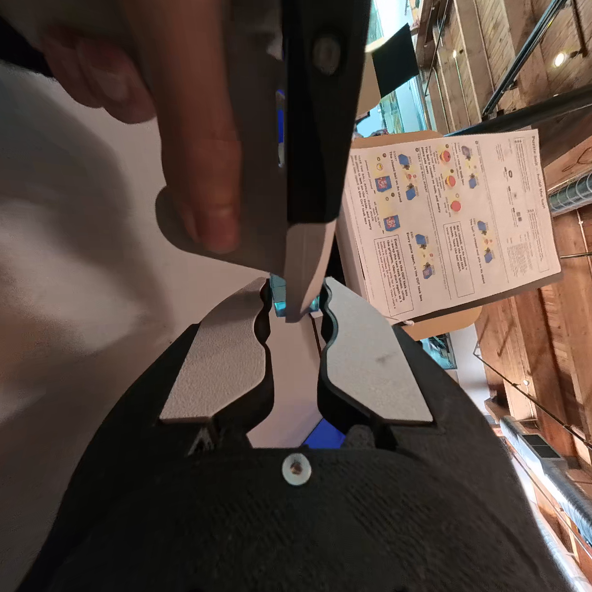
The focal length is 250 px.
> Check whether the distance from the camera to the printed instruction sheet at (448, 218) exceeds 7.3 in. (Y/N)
Y
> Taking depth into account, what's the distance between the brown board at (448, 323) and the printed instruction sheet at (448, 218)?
about 17.9 cm
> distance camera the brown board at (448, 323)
about 42.3 cm
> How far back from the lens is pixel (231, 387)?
about 7.0 cm
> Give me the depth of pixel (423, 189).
about 41.2 cm
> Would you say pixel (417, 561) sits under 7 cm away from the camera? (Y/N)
Y
